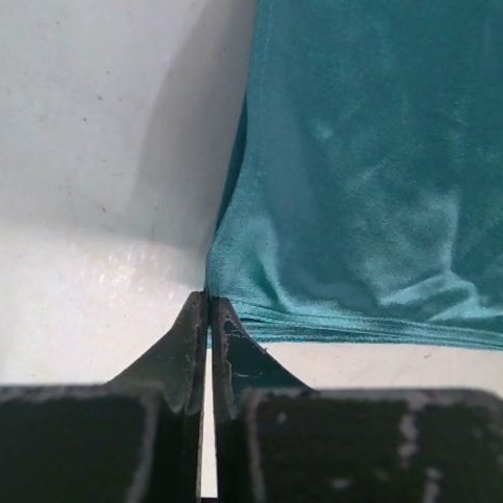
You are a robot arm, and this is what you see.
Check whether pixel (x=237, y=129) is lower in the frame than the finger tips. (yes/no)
no

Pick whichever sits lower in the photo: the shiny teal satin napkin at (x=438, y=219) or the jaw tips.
the jaw tips

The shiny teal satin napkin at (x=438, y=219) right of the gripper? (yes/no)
yes

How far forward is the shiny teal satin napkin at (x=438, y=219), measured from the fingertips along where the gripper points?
4.8 cm

